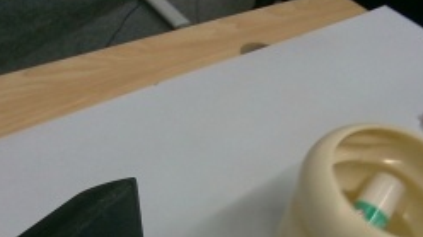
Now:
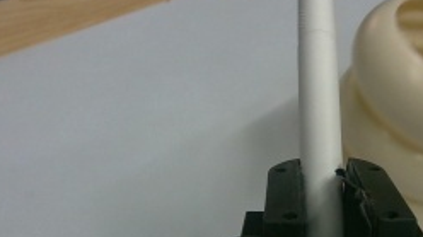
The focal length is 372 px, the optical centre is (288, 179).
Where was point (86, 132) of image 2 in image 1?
hidden
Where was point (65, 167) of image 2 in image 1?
out of view
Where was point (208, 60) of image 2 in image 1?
[186, 145]
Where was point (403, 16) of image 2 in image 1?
[347, 142]
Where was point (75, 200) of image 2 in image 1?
out of view
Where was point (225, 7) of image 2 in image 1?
[208, 91]
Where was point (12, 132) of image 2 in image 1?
out of view
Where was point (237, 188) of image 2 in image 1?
out of view
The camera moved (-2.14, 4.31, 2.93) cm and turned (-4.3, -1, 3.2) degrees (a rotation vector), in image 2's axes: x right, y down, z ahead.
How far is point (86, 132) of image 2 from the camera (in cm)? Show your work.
Same point in image 1: hidden, so can't triangulate
Depth ~ 22.1 cm
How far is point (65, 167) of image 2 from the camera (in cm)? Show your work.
Same point in image 1: out of view, so can't triangulate
Depth ~ 20.4 cm
